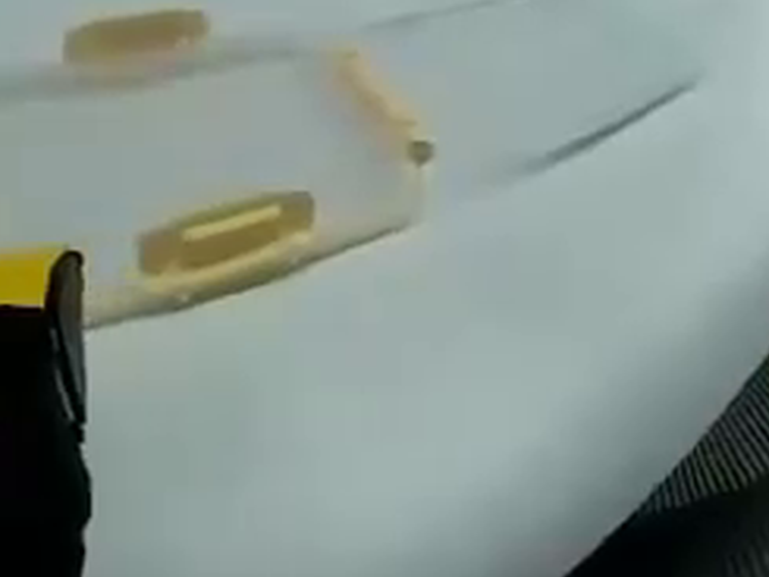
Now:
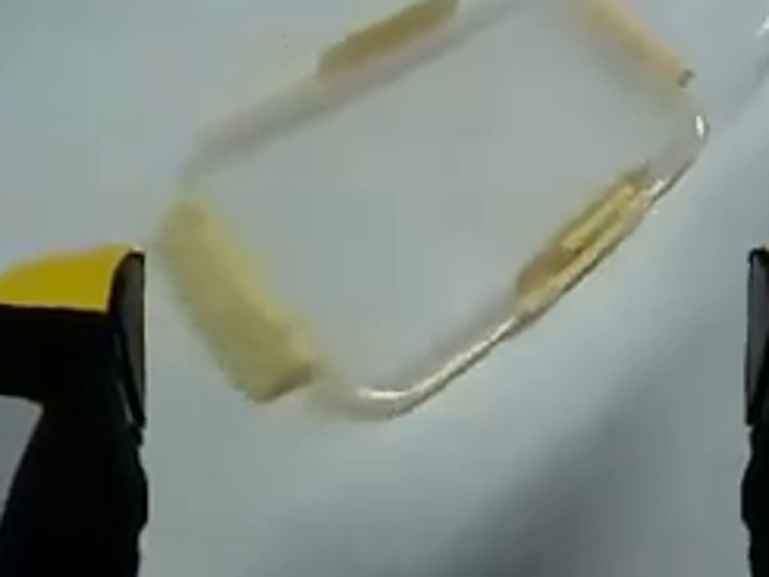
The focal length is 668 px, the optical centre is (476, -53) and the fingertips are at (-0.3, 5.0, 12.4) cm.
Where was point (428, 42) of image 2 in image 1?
[179, 58]
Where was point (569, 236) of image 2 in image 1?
[194, 228]
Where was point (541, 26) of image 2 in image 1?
[297, 73]
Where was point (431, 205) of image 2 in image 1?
[119, 183]
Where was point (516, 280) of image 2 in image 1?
[137, 246]
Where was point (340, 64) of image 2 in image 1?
[87, 52]
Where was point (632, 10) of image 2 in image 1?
[379, 75]
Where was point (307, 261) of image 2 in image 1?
out of view
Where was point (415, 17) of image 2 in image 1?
[155, 25]
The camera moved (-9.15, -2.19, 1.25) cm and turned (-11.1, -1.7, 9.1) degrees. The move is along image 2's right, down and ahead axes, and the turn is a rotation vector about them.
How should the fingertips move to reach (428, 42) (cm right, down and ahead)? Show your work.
Match in image 1: (179, 58)
Lens distortion: too large to triangulate
Depth: about 26.2 cm
Right of the camera = (x - centre x) * depth / focal length = (428 - 476) * 26.2 / 668 = -1.9 cm
Down from the camera = (y - centre y) * depth / focal length = (42 - (-53)) * 26.2 / 668 = 3.7 cm
Offset = (right, down, depth) - fingertips = (-1.9, 3.7, 26.2) - (-0.3, 5.0, 12.4) = (-1.6, -1.3, 13.8) cm
Between the fingers? no
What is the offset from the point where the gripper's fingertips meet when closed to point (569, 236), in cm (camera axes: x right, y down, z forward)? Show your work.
Match in image 1: (194, 228)
Lens distortion: too large to triangulate
Depth: about 17.2 cm
Right of the camera: about 2.6 cm
Down from the camera: about 8.1 cm
Offset = (right, down, depth) - fingertips = (2.6, 8.1, 17.2) - (-0.3, 5.0, 12.4) = (2.9, 3.1, 4.8) cm
Between the fingers? no
